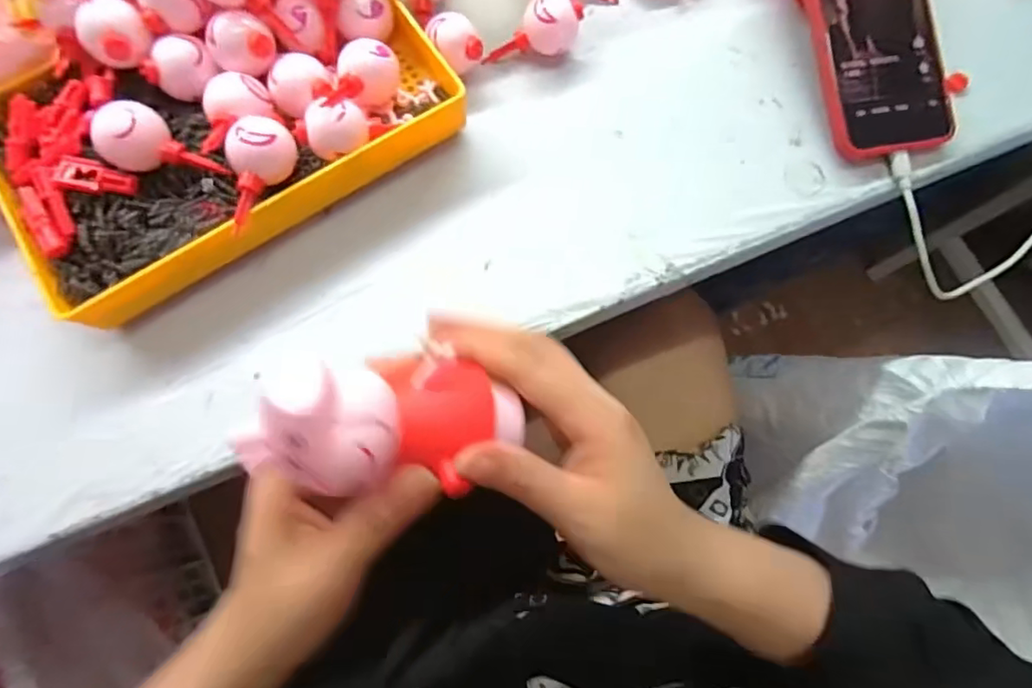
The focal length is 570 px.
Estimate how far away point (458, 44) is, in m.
0.338
